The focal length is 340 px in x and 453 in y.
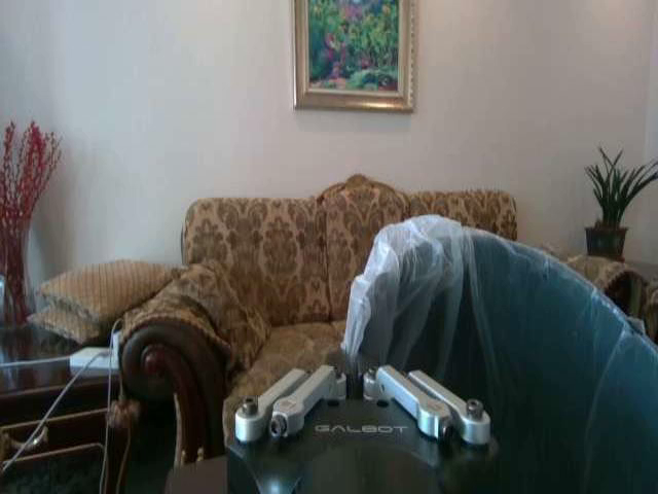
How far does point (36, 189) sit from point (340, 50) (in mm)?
1808

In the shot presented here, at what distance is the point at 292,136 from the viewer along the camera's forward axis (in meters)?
2.148

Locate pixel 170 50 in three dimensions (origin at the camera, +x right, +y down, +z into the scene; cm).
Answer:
(-94.3, -85.7, 192.6)

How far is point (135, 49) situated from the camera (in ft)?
6.164

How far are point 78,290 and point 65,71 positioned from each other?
99.1 centimetres

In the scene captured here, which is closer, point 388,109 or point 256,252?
point 256,252

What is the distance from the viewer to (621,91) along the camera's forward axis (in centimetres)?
281.1

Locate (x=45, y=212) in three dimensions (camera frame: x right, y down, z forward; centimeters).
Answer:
(-157.3, -14.5, 181.5)

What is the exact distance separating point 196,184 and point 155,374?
1089 mm

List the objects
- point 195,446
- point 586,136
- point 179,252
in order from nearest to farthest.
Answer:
point 195,446
point 179,252
point 586,136

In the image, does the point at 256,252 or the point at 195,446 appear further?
the point at 256,252

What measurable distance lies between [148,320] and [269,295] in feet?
2.348

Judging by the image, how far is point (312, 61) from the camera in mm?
2134

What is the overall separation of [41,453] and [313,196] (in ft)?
5.198

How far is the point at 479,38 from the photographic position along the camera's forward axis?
2.441 metres

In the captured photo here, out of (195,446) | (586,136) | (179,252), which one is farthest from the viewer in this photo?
(586,136)

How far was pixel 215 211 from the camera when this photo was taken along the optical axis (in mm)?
1772

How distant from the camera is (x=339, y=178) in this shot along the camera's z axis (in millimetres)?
2246

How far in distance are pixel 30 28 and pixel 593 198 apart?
13.042ft

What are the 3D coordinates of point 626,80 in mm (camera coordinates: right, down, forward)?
(2501, -1064, 2818)

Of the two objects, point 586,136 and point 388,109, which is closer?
point 388,109

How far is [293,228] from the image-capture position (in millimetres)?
1873

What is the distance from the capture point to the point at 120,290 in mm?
1488
